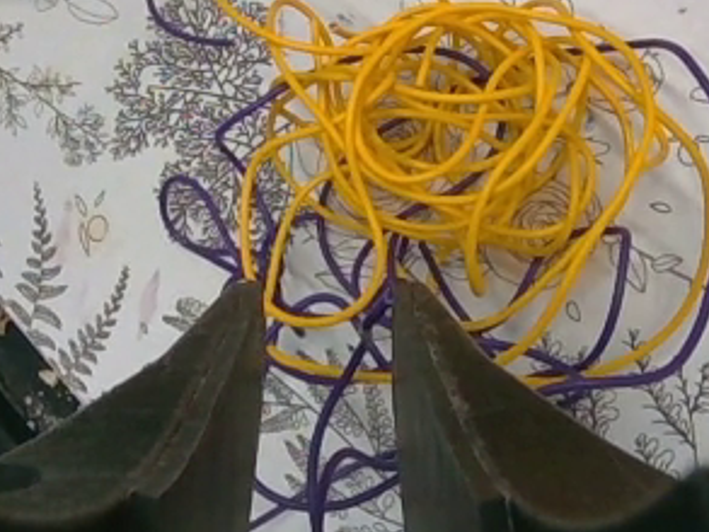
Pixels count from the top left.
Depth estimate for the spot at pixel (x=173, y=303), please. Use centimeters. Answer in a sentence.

In this image, the depth of the spot at pixel (x=173, y=303) is roughly 25.6cm.

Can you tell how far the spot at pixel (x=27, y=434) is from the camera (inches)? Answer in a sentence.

The camera is separated from the spot at pixel (x=27, y=434) by 11.0in.

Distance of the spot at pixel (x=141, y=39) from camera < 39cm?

yes

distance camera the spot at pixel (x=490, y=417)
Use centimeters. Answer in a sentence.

The camera is separated from the spot at pixel (x=490, y=417) by 9.3cm.

